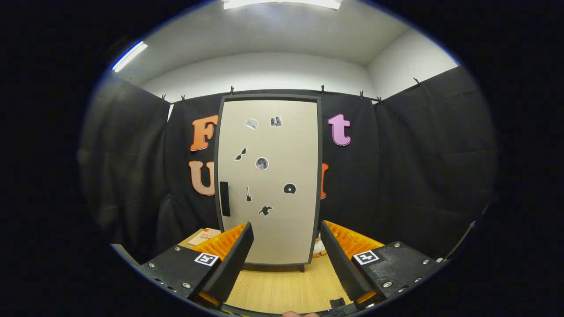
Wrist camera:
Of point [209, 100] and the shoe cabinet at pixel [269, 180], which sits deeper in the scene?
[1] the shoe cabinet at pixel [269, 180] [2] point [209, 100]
[2]
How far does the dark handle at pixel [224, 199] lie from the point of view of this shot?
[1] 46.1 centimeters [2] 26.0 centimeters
[1]
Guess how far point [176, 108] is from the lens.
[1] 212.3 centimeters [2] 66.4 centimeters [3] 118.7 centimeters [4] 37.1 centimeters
[3]
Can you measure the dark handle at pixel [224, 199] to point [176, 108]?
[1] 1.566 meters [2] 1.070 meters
[1]
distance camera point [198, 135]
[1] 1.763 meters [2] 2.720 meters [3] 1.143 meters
[3]
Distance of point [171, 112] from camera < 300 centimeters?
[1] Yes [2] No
[1]
